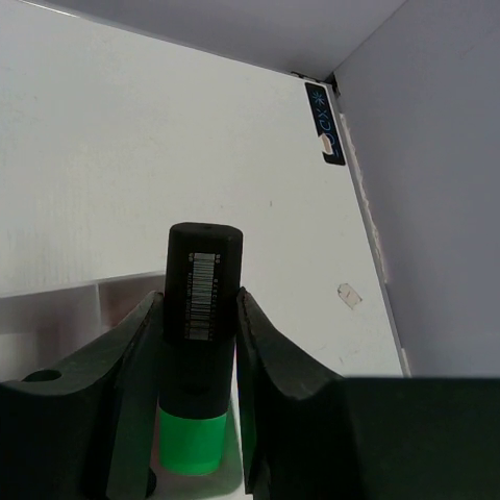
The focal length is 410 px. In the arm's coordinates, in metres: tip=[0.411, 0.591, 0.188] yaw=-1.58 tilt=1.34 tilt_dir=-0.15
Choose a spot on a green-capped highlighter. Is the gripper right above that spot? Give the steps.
Green-capped highlighter: pixel (202, 281)
Where the gripper would land: (200, 301)
Gap right in the image ~ -0.008 m
Gap up in the image ~ 0.000 m
Image right, in the arm's axes = (cos(yaw), sin(yaw)) = (cos(-1.58), sin(-1.58)) = (-0.009, -1.000)
Image up, in the arm's axes = (-sin(yaw), cos(yaw)) = (1.000, -0.009)
Move = gap right * image right + gap up * image up = -0.008 * (-0.009, -1.000) + 0.000 * (1.000, -0.009) = (0.000, 0.008) m
New position = tip + move = (0.411, 0.591) + (0.000, 0.008) = (0.411, 0.599) m
Distance to move = sqrt(0.000**2 + 0.008**2) = 0.008 m
Lined up (within 0.02 m)? 0.008 < 0.02, so yes
